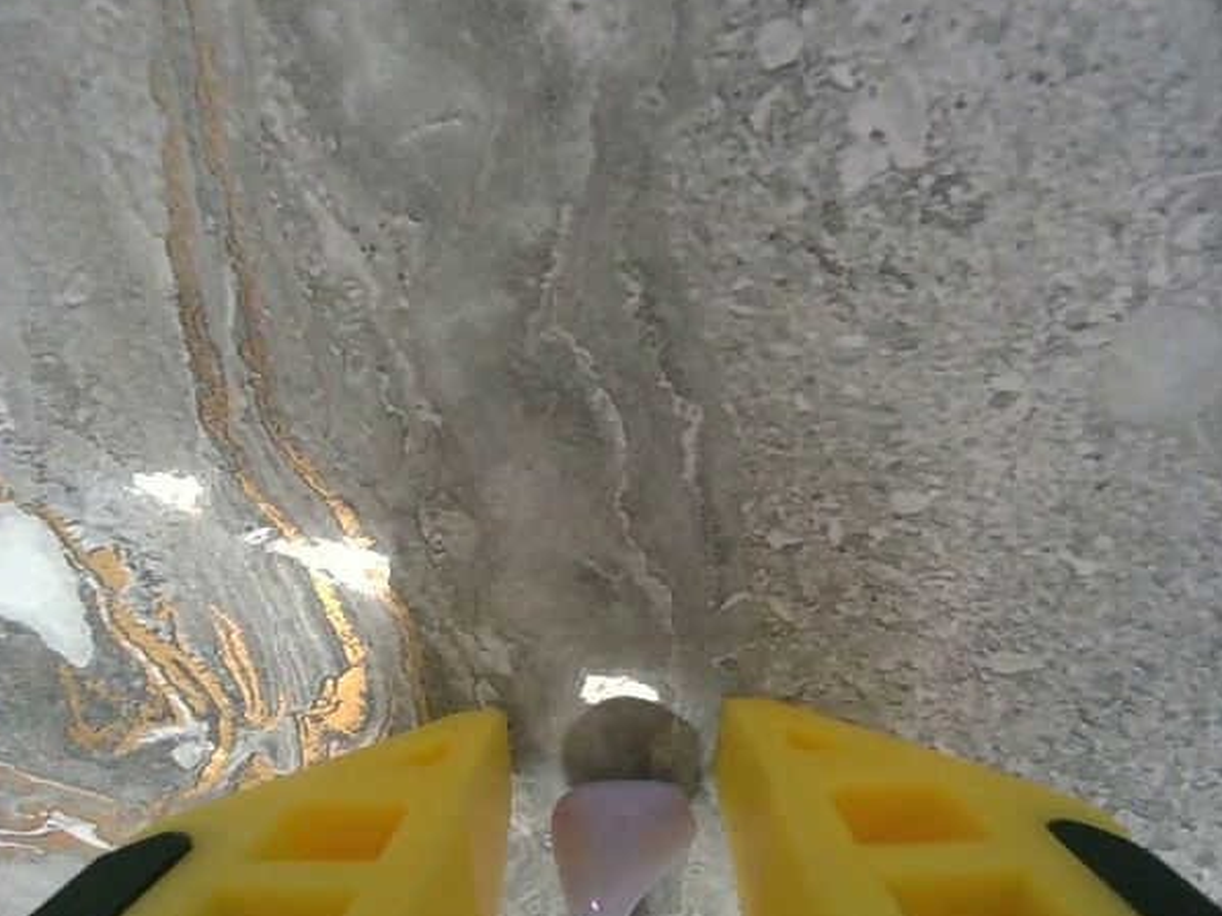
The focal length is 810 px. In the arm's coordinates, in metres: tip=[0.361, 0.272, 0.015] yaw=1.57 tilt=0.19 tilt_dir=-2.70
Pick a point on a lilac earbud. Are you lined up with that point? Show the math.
Lilac earbud: pixel (619, 849)
Spot straight below the gripper: (618, 737)
Offset right in the image ≈ 0.001 m
Offset up in the image ≈ -0.009 m
Image right, in the arm's axes = (cos(yaw), sin(yaw)) = (cos(1.57), sin(1.57)) = (0.001, 1.000)
Image up, in the arm's axes = (-sin(yaw), cos(yaw)) = (-1.000, 0.001)
Move = offset right * image right + offset up * image up = 0.001 * (0.001, 1.000) + (-0.009) * (-1.000, 0.001) = (0.009, 0.001) m
Target = tip + move = (0.361, 0.272) + (0.009, 0.001) = (0.370, 0.273) m
Distance to move = sqrt(0.009^2 + 0.001^2) = 0.009 m
Lined up (within 0.02 m)? 0.009 < 0.02, so yes
